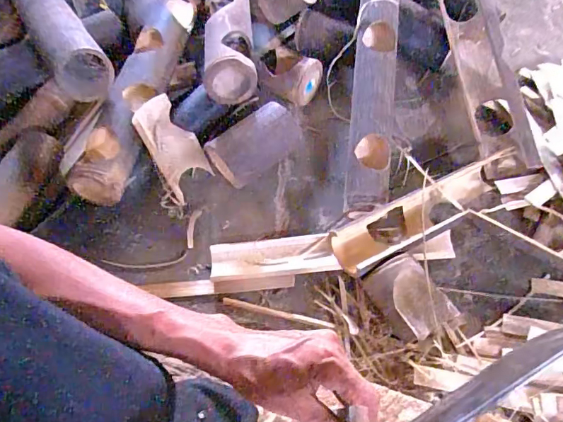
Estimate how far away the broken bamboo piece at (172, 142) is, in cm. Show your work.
Endpoints: (134, 112), (184, 205)
True span ≈ 15.7 cm
Apparent span = √((184 − 134)² + (205 − 112)²) = 106 px
Focal length ≈ 450 px
Depth = focal length × true span / apparent span = 450 × 15.7 / 106 = 66.7 cm
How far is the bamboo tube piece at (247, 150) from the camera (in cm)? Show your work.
Endpoints: (216, 169), (297, 116)
True span ≈ 15.4 cm
Apparent span = √((297 − 216)² + (169 − 116)²) = 97 px
Depth = focal length × true span / apparent span = 450 × 15.4 / 97 = 71.4 cm
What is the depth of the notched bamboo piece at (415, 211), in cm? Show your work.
Endpoints: (331, 248), (511, 152)
True span ≈ 28.9 cm
Apparent span = √((511 − 331)² + (248 − 152)²) = 204 px
Depth = focal length × true span / apparent span = 450 × 28.9 / 204 = 63.8 cm
